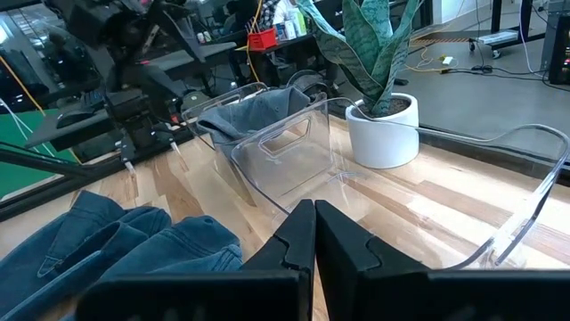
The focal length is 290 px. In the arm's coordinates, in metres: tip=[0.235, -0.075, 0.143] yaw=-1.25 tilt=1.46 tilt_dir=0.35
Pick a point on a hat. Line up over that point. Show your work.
Hat: at (254, 110)
Where the gripper would land: below the image
Gap right in the image: about -0.089 m
Gap up in the image: about 0.365 m
Image right, in the arm's axes = (cos(yaw), sin(yaw)) = (cos(-1.25), sin(-1.25)) = (0.315, -0.949)
Image up, in the arm's axes = (-sin(yaw), cos(yaw)) = (0.949, 0.315)
Move = gap right * image right + gap up * image up = -0.089 * (0.315, -0.949) + 0.365 * (0.949, 0.315) = (0.318, 0.199) m
New position = tip + move = (0.235, -0.075) + (0.318, 0.199) = (0.553, 0.124) m
Length of the move = sqrt(0.318^2 + 0.199^2) = 0.375 m
Lined up already (within 0.02 m)? 0.375 >= 0.02, so no
